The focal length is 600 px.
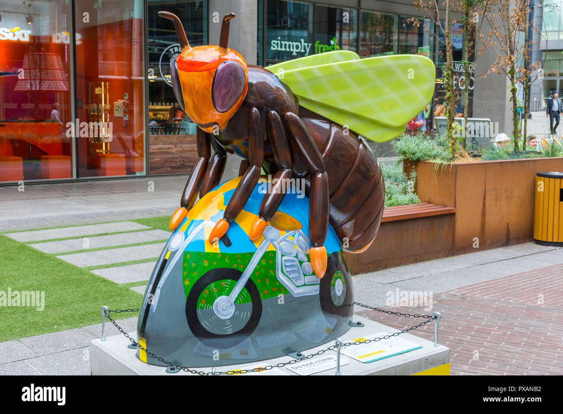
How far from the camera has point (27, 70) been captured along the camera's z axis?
14664 mm

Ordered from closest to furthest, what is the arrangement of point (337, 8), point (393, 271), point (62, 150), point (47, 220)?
1. point (393, 271)
2. point (47, 220)
3. point (62, 150)
4. point (337, 8)

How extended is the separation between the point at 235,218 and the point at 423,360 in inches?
65.7

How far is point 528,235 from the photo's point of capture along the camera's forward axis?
1040 centimetres

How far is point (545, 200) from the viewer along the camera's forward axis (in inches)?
401

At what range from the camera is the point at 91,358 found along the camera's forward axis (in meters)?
4.41

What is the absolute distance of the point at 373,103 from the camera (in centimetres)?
452

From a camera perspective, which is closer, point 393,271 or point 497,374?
point 497,374

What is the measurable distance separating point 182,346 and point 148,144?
13668 mm

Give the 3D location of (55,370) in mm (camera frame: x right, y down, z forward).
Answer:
(-1794, 1302, 4801)

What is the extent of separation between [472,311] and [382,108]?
3.06m

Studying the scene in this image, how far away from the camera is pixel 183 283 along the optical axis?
3807 millimetres

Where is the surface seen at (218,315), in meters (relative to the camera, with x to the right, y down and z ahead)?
(-0.39, 0.67, 3.75)

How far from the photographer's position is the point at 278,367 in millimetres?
3789

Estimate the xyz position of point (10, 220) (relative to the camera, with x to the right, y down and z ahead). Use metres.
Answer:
(-4.68, 0.24, 10.45)

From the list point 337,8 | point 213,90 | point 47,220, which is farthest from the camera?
point 337,8

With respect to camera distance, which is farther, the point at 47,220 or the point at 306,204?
the point at 47,220

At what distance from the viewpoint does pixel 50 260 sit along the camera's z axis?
8125mm

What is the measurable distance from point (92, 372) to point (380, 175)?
2.60 m

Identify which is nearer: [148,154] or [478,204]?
[478,204]

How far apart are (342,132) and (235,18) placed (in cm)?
851

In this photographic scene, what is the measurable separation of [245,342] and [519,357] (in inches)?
110

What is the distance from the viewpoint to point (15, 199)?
1276 cm
